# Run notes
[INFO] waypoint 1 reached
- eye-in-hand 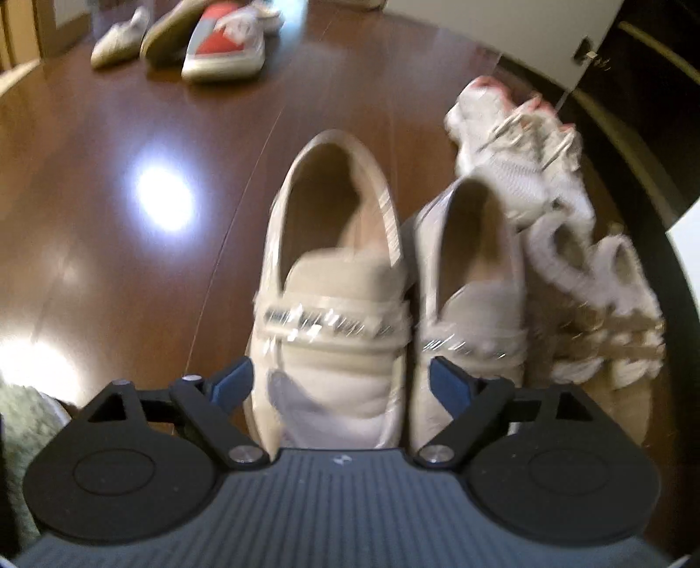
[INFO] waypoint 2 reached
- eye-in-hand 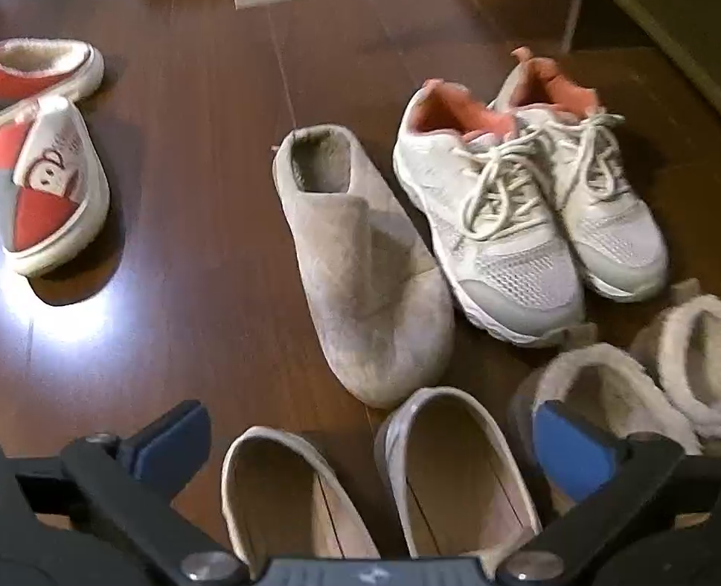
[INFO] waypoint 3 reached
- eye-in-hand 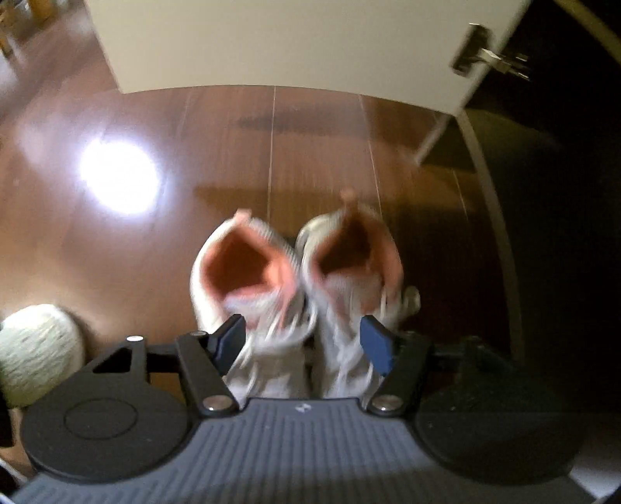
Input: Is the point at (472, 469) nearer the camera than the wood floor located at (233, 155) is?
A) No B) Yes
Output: B
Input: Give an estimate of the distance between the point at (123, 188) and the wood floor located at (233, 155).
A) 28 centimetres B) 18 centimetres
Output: B
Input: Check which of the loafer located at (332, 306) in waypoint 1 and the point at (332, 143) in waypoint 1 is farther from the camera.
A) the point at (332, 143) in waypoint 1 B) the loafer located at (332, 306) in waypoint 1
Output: A
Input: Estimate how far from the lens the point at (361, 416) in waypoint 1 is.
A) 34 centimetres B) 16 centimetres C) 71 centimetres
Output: B
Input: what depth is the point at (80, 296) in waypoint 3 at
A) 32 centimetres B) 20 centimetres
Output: A
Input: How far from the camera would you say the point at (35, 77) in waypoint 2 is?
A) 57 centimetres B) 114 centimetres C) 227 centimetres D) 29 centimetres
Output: A
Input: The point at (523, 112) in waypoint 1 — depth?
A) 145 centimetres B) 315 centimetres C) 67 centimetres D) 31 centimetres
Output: D
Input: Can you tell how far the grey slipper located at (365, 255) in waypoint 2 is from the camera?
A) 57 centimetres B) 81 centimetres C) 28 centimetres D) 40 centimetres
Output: D
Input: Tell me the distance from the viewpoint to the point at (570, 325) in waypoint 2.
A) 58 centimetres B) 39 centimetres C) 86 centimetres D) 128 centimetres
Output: B
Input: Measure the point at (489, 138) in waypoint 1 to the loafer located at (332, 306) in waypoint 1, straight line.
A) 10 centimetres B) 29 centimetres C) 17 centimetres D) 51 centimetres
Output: B
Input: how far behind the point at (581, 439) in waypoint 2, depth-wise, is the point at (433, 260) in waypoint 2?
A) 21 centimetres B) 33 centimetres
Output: B
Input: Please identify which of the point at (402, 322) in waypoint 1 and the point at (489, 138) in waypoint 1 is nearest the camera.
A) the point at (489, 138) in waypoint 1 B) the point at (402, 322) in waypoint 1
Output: B
